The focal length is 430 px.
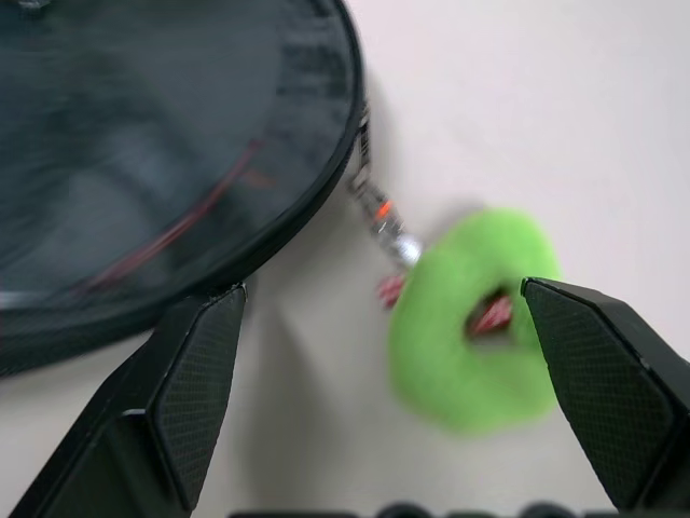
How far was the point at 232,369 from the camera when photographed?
0.297ft

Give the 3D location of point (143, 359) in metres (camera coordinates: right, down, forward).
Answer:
(-0.031, 0.016, 0.066)

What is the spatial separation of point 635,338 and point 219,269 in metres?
0.08

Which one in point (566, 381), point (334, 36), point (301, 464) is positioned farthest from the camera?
point (334, 36)

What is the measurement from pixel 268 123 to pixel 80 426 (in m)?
0.09

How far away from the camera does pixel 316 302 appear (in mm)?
127

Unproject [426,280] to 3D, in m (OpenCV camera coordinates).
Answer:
(0.024, 0.006, 0.117)

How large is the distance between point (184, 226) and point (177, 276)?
1.3cm

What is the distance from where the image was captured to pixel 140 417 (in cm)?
5.7

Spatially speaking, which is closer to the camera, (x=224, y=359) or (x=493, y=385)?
(x=224, y=359)

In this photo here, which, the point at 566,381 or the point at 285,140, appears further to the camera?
the point at 285,140

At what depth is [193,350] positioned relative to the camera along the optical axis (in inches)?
2.76

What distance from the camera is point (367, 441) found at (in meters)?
0.12

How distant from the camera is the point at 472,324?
0.12 metres

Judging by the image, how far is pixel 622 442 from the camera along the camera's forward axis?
0.07 m

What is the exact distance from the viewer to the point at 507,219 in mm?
129

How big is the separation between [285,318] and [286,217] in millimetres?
30
